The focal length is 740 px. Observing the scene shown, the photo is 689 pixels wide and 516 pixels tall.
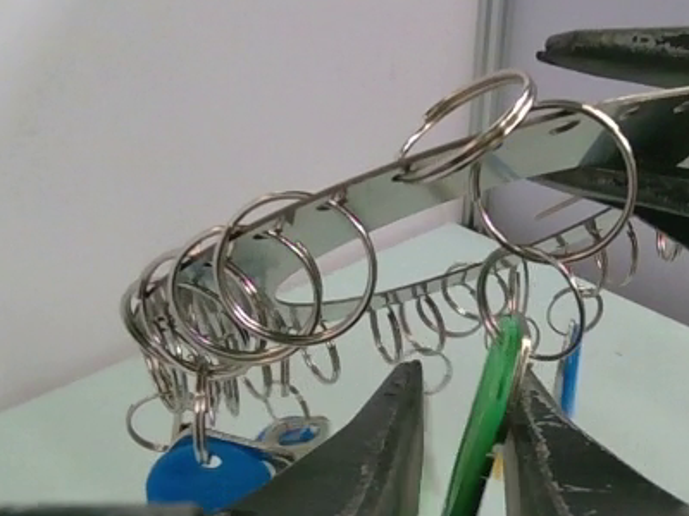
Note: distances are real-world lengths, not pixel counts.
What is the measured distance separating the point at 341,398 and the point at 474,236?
36.8 centimetres

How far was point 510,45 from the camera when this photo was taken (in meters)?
0.908

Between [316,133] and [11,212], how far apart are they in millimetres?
301

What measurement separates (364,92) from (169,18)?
0.237 m

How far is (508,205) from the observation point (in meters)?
0.981

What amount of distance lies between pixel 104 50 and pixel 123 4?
0.039 metres

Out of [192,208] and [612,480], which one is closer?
[612,480]

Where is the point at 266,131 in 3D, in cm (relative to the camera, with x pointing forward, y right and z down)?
(75.7, -7.2, -12.3)

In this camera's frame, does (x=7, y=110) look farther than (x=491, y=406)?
Yes

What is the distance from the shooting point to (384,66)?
82.8 centimetres

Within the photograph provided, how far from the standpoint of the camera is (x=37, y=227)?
0.646m

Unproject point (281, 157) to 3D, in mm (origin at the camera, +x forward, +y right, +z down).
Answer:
(781, -59, -102)

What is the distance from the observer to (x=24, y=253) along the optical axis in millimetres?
647

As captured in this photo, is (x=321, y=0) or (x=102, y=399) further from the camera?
(x=321, y=0)

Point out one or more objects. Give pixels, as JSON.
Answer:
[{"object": "green key", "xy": [479, 423]}, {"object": "keyring", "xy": [553, 141]}]

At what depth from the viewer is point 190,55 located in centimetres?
67.7

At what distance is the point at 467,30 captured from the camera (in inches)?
35.27

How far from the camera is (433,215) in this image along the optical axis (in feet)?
3.195
